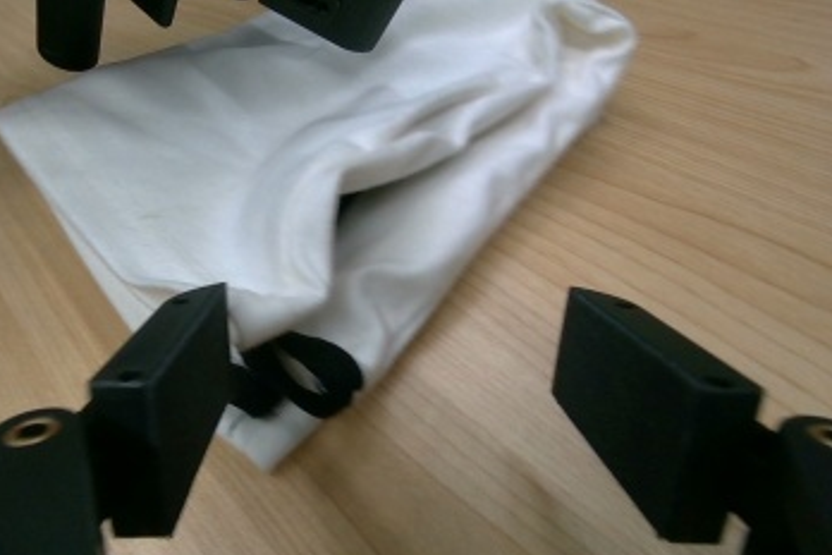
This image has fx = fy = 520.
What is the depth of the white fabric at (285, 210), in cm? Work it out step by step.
Real size: about 17.4 cm
Endpoints: (93, 273), (598, 109)
Size in the image = sqrt((598 - 93)^2 + (273 - 109)^2) = 531 px
Depth = focal length * real size / size in the image = 520 * 17.4 / 531 = 17.0 cm
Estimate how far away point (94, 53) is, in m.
0.218
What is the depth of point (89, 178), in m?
0.178
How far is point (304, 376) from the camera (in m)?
0.110
